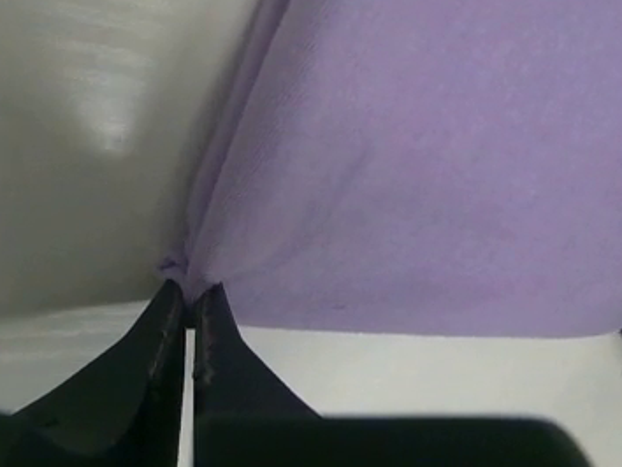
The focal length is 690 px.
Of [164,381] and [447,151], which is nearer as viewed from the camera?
[164,381]

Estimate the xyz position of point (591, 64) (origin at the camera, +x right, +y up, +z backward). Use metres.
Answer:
(0.072, 0.044, -0.187)

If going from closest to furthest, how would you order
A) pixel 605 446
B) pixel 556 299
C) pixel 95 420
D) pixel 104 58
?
1. pixel 95 420
2. pixel 104 58
3. pixel 556 299
4. pixel 605 446

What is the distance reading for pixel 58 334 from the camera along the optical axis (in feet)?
0.455

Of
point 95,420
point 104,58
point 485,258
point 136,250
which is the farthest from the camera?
point 485,258

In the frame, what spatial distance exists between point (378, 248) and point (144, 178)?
0.069m

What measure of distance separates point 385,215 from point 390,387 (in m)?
0.081

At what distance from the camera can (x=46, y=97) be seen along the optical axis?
0.110 m

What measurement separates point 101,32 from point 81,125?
1.7 cm

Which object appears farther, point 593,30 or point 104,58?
point 593,30

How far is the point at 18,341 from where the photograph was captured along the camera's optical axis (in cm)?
13.4

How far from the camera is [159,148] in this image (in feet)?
0.424

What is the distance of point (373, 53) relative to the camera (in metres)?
0.143

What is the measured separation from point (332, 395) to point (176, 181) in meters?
0.104

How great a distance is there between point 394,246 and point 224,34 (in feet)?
0.259

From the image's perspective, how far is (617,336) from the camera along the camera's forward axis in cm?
32.3

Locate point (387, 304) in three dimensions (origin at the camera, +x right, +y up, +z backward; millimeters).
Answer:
(20, -19, -195)

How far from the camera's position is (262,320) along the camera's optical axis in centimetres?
16.9

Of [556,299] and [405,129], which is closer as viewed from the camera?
[405,129]

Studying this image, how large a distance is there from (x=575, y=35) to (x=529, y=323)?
0.359ft

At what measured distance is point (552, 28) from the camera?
171mm

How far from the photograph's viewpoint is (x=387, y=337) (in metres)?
0.214

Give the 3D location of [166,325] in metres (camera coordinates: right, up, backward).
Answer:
(-0.024, -0.015, -0.111)
